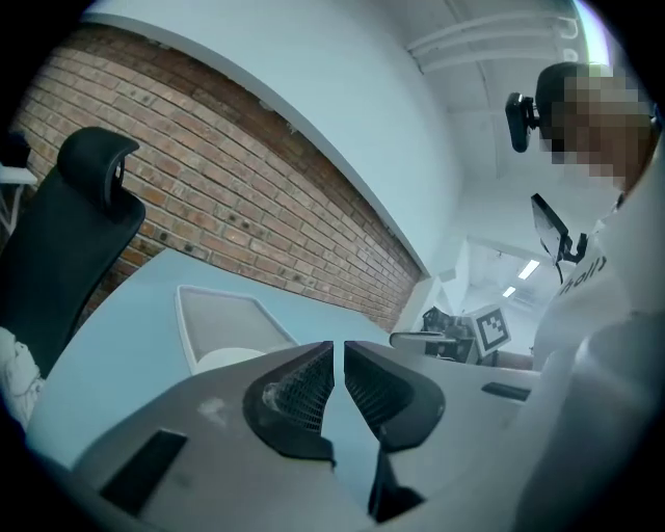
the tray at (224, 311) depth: 321 mm
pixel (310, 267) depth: 852 mm
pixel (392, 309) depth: 1632 mm
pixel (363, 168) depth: 703 mm
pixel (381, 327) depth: 1619 mm
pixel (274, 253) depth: 709 mm
